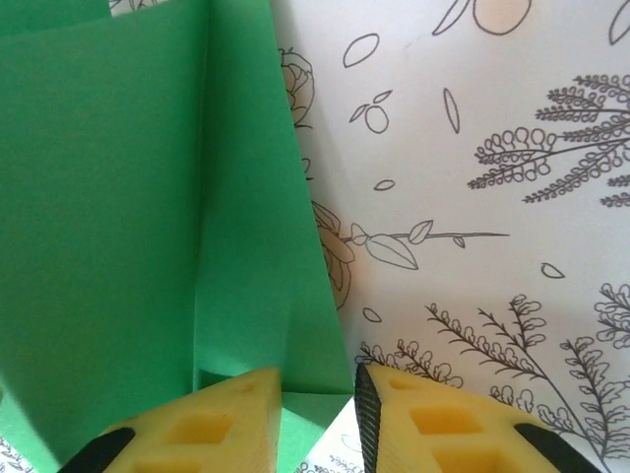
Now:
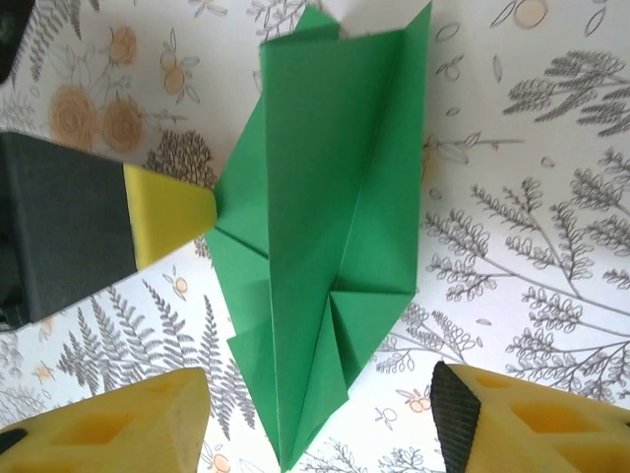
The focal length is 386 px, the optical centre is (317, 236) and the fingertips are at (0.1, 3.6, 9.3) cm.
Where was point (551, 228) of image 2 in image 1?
[566, 376]
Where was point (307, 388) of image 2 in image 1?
out of view
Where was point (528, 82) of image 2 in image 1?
[508, 132]
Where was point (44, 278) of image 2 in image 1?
out of view
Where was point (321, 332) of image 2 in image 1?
out of view
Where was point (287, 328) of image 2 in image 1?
out of view
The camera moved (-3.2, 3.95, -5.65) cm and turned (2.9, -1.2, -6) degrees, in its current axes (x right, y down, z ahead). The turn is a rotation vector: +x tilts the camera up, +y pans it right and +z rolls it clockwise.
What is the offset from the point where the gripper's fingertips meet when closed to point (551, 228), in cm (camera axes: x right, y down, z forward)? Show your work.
Same point in image 1: (566, 376)
Lens distortion: small
With the camera's turn undone = (566, 376) rotated by (-2.9, 1.2, 6) degrees = (566, 427)
Disparity in y = 427 − 228 = 199 px
Pixels from centre = 427 − 236 = 191 px
Depth = (focal length × move down − pixels from centre × move ahead) ÷ disparity = (386 × 3.95 − 191 × (-5.65)) ÷ 199 = (1524.7 − (-1079.15)) ÷ 199 = 2603.85 ÷ 199 = 13.1 cm
Right of the camera = (x − centre x) × depth ÷ focal length = (551 − 317) × 13.1 ÷ 386 = 7.9 cm
Down from the camera = (y − centre y) × depth ÷ focal length = (228 − 236) × 13.1 ÷ 386 = -0.3 cm
Offset = (right, down, depth) − fingertips = (7.9, -0.3, 13.1) − (0.1, 3.6, 9.3) = (7.8, -3.9, 3.8) cm
Between the fingers? no
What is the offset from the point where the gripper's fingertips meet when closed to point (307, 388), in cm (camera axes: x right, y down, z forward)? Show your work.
Same point in image 1: out of view, so can't triangulate
Depth ≈ 16.5 cm
Right of the camera = (x − centre x) × depth ÷ focal length = (307 − 317) × 16.5 ÷ 386 = -0.4 cm
Down from the camera = (y − centre y) × depth ÷ focal length = (388 − 236) × 16.5 ÷ 386 = 6.5 cm
Offset = (right, down, depth) − fingertips = (-0.4, 6.5, 16.5) − (0.1, 3.6, 9.3) = (-0.5, 2.9, 7.2) cm
Between the fingers? no
